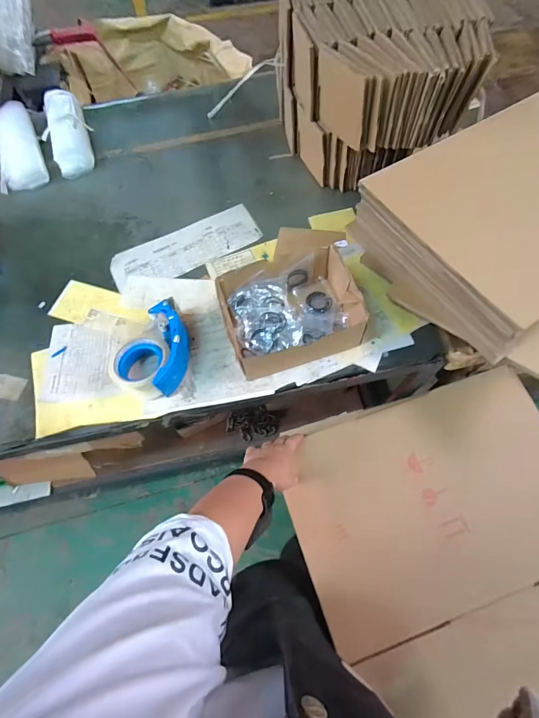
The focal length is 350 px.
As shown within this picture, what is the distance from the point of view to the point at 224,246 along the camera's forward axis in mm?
694

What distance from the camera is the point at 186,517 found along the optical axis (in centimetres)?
33.2

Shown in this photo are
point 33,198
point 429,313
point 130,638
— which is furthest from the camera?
point 33,198

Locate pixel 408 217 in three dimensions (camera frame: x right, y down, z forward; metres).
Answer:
(0.252, -0.256, 0.643)

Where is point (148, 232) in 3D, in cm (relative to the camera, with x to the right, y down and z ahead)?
(-24.3, -25.5, 71.6)

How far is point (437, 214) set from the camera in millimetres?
628

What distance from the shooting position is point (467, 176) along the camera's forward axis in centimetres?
61.4

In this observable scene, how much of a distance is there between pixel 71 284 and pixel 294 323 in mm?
428

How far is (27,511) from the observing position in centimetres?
129.7

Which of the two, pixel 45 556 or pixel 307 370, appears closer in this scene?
pixel 307 370

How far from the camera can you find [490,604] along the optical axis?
55.4 centimetres

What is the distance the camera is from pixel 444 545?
0.578m

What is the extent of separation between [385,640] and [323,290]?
1.815 feet

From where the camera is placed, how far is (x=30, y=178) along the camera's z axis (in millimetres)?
759

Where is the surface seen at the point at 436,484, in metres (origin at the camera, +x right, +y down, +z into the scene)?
(0.288, 0.217, 0.607)

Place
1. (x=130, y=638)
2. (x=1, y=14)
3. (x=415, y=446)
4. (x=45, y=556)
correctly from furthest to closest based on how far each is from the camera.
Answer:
(x=45, y=556) → (x=1, y=14) → (x=415, y=446) → (x=130, y=638)

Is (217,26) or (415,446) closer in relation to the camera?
(415,446)

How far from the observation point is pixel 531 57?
0.877 m

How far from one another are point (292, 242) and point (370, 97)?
25.5 cm

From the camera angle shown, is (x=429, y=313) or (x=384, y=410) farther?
(x=384, y=410)

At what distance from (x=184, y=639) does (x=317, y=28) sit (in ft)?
2.537

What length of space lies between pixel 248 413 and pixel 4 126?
0.862 metres

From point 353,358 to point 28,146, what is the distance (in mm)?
826
